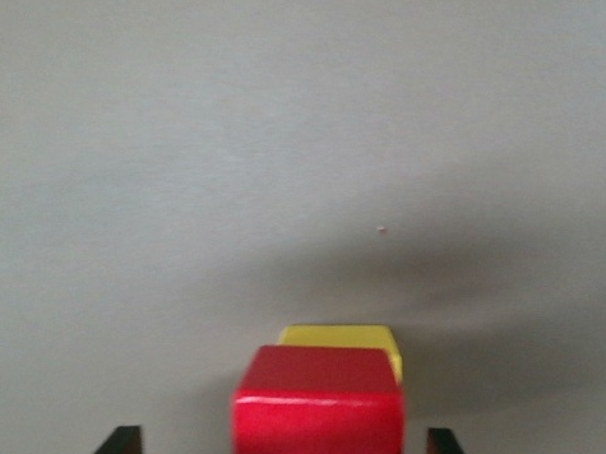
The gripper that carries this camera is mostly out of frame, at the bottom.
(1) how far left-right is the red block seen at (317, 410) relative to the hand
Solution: That's 0.4 inches to the right.
